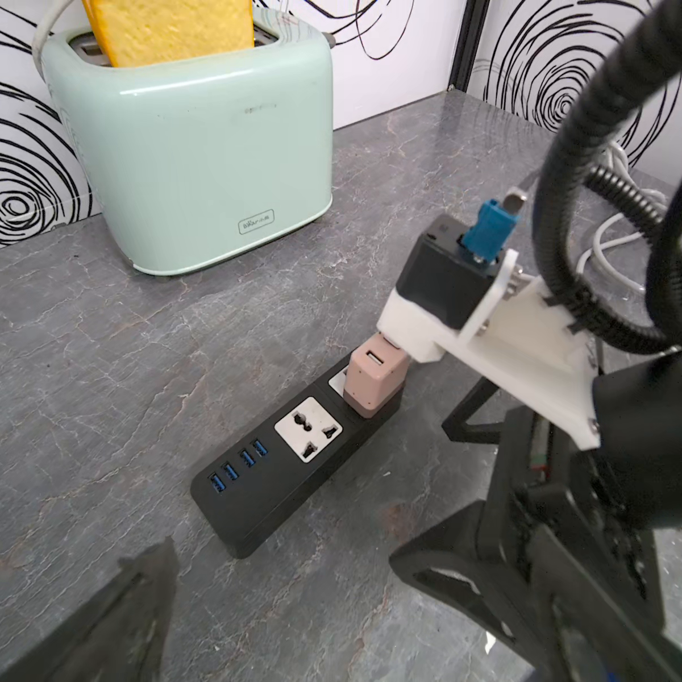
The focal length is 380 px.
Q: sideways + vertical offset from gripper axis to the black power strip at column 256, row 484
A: 5.6 cm left, 8.8 cm down.
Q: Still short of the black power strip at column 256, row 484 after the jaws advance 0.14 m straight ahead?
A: No.
